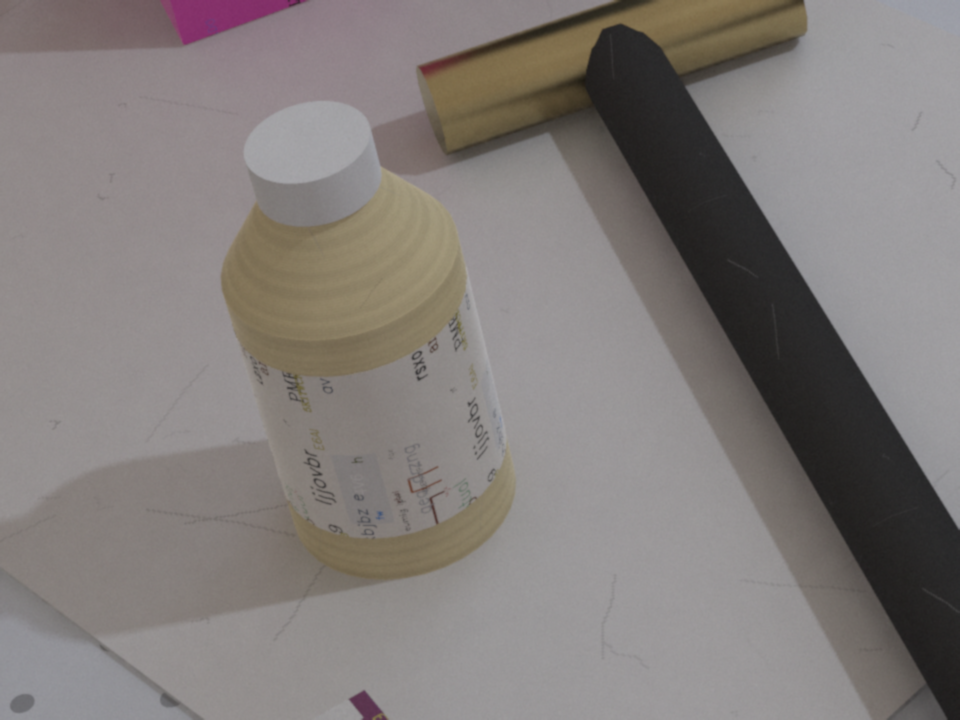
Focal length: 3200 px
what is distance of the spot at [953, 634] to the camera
about 718 mm
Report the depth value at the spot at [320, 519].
about 790 mm
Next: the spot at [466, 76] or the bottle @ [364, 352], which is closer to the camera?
the bottle @ [364, 352]
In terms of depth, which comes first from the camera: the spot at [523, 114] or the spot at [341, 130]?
the spot at [341, 130]
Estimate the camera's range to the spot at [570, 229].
about 884 mm
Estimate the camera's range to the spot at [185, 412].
about 857 mm
